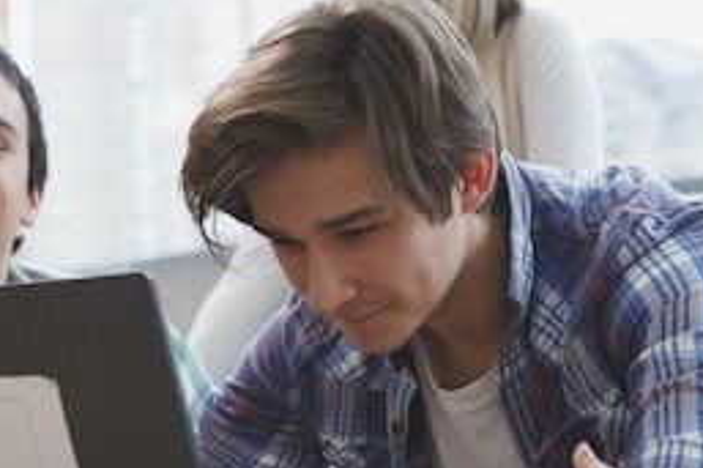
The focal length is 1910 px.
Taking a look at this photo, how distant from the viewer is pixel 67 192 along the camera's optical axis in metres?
3.85

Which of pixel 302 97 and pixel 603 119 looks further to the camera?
pixel 603 119

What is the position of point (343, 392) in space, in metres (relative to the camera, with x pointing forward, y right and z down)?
(1.90, -0.01, 0.16)

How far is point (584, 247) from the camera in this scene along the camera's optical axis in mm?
1819

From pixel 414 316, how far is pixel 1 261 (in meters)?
0.91

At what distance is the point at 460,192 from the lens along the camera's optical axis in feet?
5.82

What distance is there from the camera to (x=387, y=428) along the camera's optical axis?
1874 mm

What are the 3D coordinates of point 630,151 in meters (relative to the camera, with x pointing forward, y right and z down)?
(2.90, 0.43, -0.12)

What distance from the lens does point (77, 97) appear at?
3829 mm

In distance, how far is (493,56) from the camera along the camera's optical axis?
8.60 ft

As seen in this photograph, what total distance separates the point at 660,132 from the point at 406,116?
1232 millimetres

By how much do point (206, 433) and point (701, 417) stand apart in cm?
59

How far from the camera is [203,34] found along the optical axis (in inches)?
142

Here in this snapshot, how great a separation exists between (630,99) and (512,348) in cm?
118

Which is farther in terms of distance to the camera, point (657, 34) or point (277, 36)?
point (657, 34)

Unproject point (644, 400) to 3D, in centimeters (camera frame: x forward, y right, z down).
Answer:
(166, 26, 15)

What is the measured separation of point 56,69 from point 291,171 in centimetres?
228

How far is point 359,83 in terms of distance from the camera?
1701 millimetres

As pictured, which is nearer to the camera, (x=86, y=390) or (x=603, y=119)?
(x=86, y=390)

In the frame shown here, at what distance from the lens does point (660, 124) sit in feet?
9.35

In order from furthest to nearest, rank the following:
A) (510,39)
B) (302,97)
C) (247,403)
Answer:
(510,39)
(247,403)
(302,97)

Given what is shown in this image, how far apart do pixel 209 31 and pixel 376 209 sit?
1.97 meters

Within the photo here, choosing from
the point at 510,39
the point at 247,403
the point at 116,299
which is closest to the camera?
the point at 116,299
